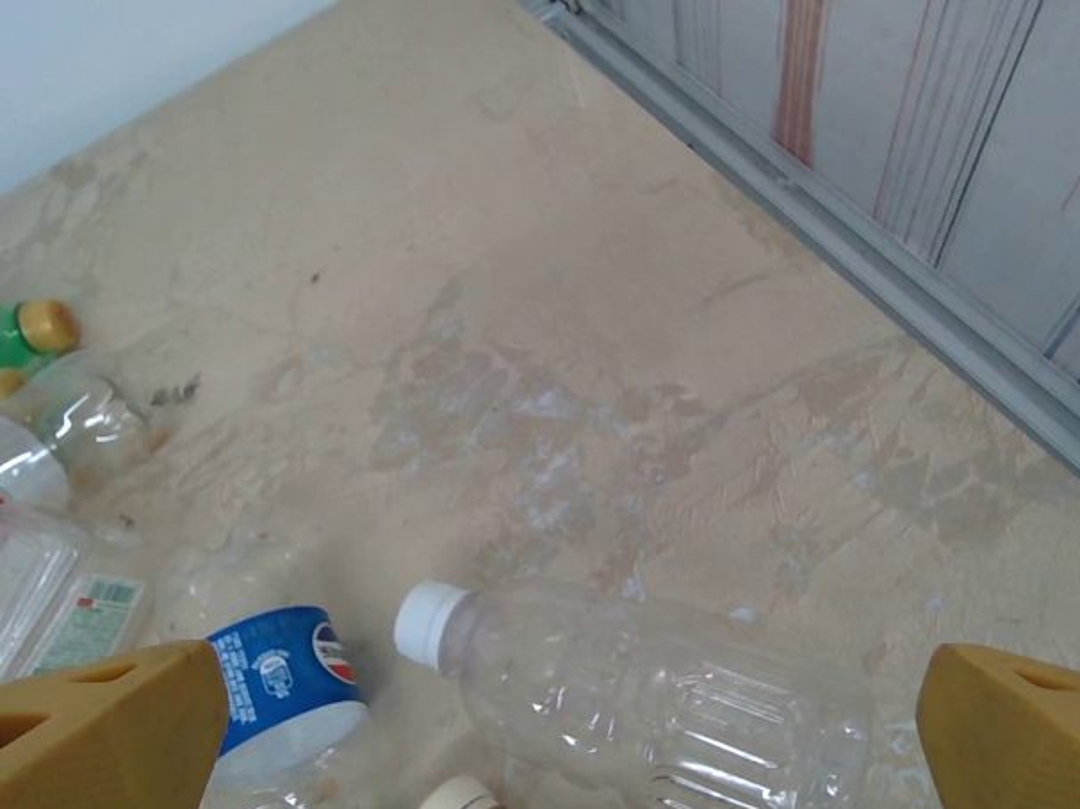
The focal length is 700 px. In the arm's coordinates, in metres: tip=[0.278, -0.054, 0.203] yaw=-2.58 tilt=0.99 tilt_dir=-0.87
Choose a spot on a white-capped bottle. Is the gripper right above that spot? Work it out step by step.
White-capped bottle: at (731, 738)
Going straight down, the gripper lands at: (663, 750)
Error right in the picture ≈ 0.021 m
Error up in the picture ≈ 0.003 m
Picture right, in the arm's axes = (cos(yaw), sin(yaw)) = (cos(-2.58), sin(-2.58)) = (-0.846, -0.533)
Picture up, in the arm's axes = (-sin(yaw), cos(yaw)) = (0.533, -0.846)
Move = error right × picture right + error up × picture up = 0.021 × (-0.846, -0.533) + 0.003 × (0.533, -0.846) = (-0.016, -0.014) m
New position = tip + move = (0.278, -0.054) + (-0.016, -0.014) = (0.262, -0.068) m
Distance to move = √((-0.016)² + (-0.014)²) = 0.021 m
Lined up (within 0.02 m)? 0.021 ≥ 0.02, so no
